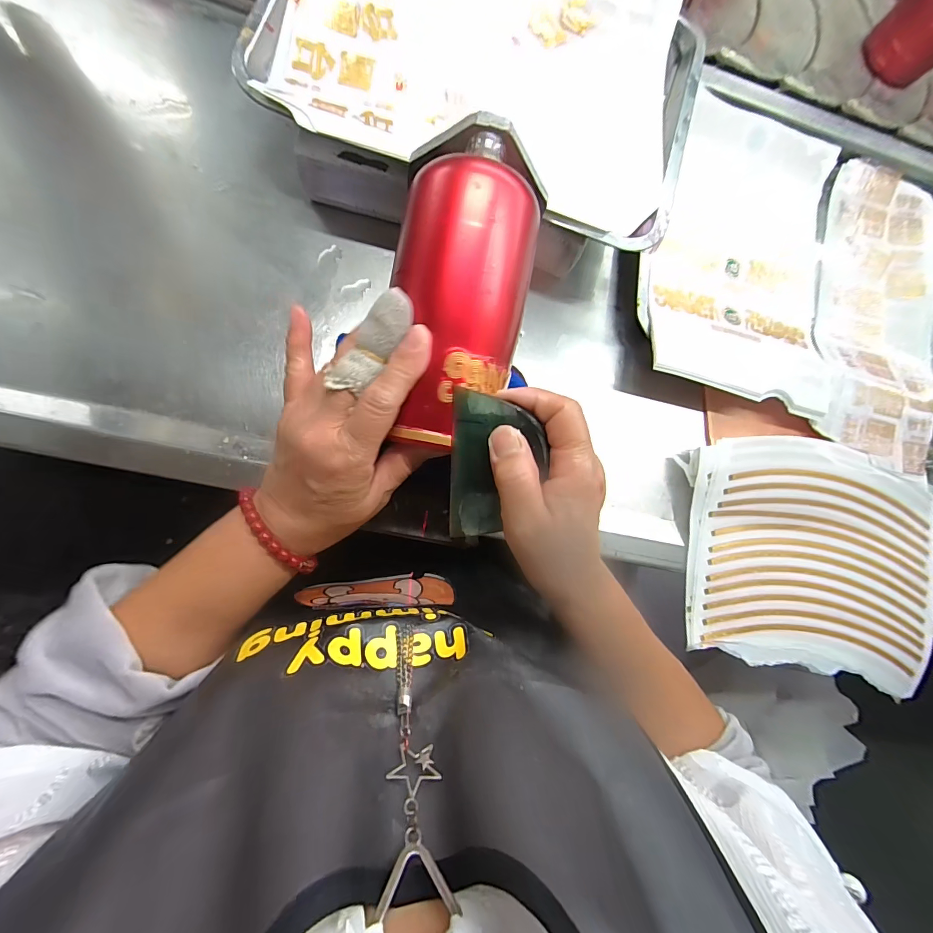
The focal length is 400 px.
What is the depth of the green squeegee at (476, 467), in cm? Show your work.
Edges: (482, 392), (477, 537)
Physical span ≈ 8.4 cm
Span in the image = √((482 − 477)² + (537 − 392)²) = 145 px
Distance from the camera = focal length × physical span / span in the image = 400 × 8.4 / 145 = 23.2 cm
